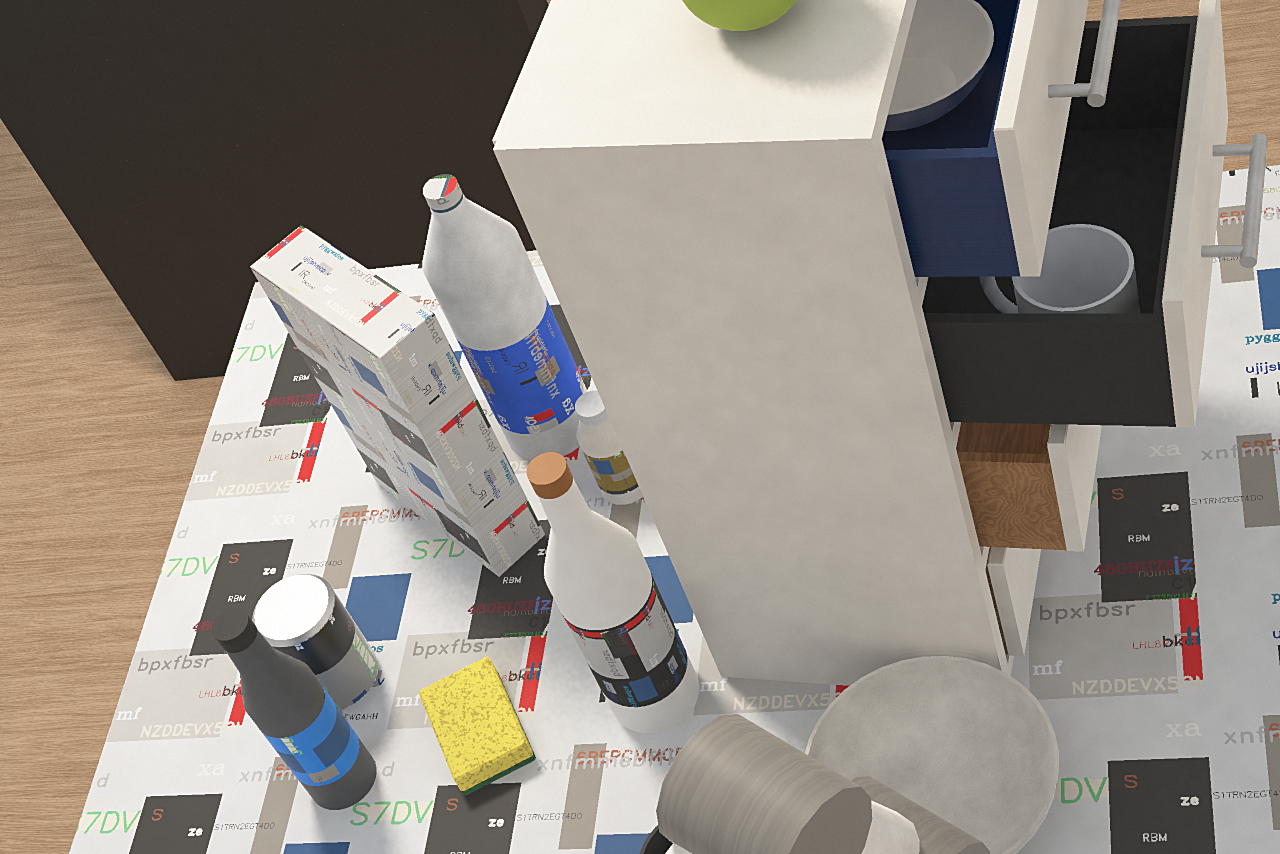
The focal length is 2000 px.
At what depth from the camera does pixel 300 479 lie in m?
1.931

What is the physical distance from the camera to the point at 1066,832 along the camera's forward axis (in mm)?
1479

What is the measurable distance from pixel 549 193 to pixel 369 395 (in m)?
0.487

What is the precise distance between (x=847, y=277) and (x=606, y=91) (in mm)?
187

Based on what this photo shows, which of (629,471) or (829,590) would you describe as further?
(629,471)

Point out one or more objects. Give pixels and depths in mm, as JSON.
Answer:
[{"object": "bottle", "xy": [604, 451], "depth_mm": 1745}]

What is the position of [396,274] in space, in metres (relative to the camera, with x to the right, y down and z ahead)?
(-0.254, -0.159, 2.088)

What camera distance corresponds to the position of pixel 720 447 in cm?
140.4

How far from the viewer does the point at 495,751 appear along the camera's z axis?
5.353ft

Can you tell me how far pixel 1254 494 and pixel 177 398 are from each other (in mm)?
1987

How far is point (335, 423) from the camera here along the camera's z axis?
196.8cm

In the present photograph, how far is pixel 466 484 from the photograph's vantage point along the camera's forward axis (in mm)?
1701

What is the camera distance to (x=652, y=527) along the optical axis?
5.820 ft

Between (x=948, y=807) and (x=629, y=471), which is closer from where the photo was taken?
(x=948, y=807)

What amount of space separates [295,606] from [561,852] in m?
0.308

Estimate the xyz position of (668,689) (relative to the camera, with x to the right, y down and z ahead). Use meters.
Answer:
(0.023, 0.210, 1.600)

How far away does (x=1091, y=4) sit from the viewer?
320.0 cm

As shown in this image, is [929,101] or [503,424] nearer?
[929,101]
